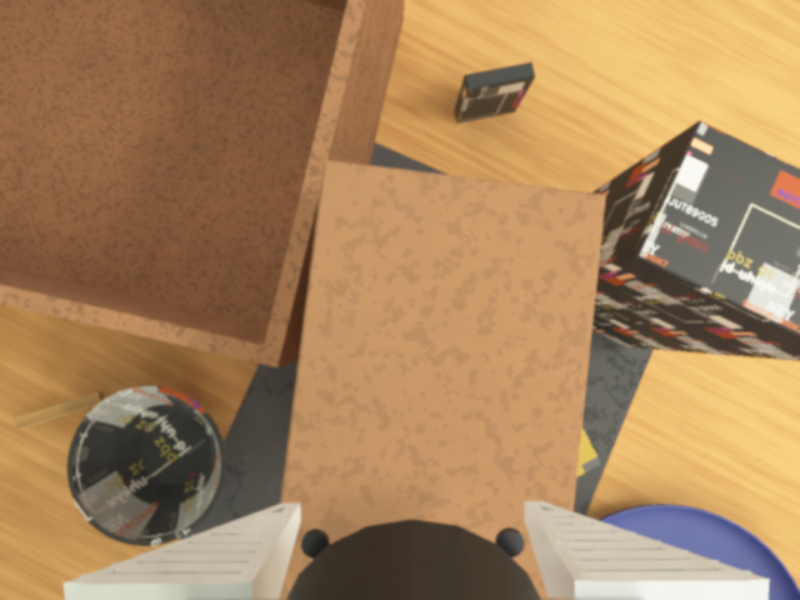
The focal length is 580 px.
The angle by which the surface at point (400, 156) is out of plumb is 87°.
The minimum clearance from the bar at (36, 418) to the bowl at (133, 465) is 2.9 centimeters.
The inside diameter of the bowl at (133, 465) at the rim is 9.2 centimeters.
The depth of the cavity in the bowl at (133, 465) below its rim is 4.9 centimeters.
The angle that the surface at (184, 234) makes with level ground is 0°.
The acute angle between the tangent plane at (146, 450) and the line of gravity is 87°.
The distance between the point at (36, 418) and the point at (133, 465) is 7.8 centimeters.
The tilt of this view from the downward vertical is 3°.
